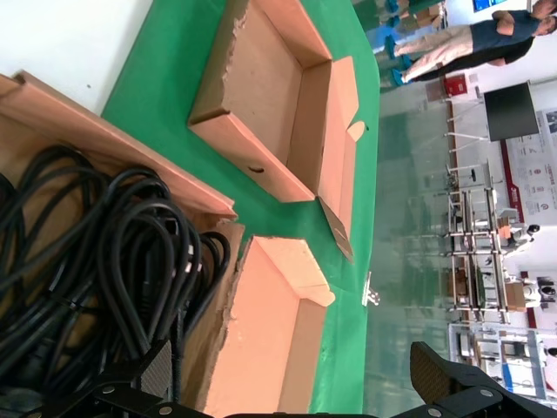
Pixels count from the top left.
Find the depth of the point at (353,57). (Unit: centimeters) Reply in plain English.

Roughly 76.7 centimeters.

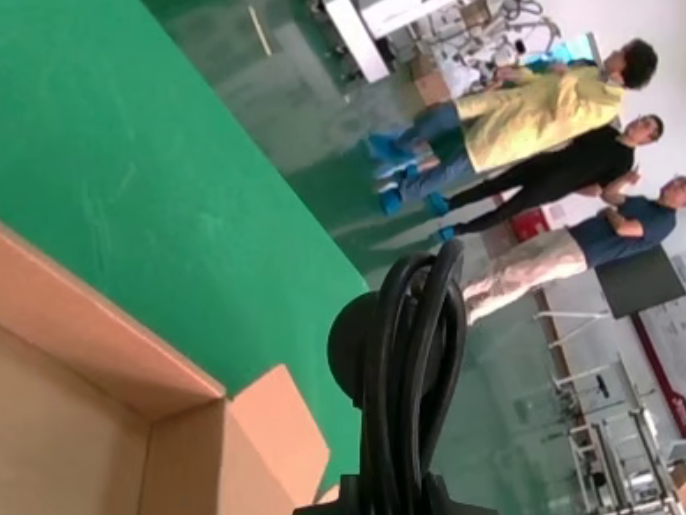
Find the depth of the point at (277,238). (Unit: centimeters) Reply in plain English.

Roughly 69.6 centimeters.

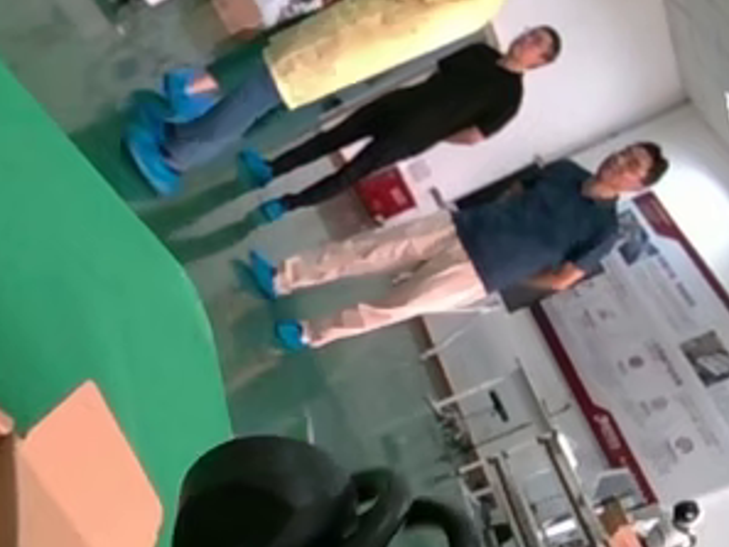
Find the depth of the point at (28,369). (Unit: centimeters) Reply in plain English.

Roughly 48.7 centimeters.

